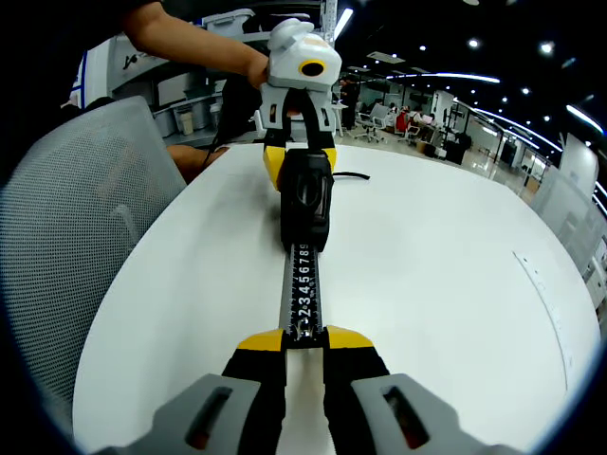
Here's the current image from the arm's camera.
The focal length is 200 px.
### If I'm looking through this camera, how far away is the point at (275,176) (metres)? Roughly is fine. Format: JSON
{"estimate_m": 0.20}

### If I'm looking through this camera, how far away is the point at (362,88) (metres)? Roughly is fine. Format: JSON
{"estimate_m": 4.54}

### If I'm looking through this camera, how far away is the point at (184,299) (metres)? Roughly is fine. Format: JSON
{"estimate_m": 0.14}

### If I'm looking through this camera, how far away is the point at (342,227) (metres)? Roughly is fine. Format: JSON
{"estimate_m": 0.23}

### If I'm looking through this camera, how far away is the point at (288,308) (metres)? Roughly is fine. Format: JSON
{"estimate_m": 0.13}

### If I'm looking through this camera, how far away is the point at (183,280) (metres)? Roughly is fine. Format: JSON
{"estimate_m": 0.16}

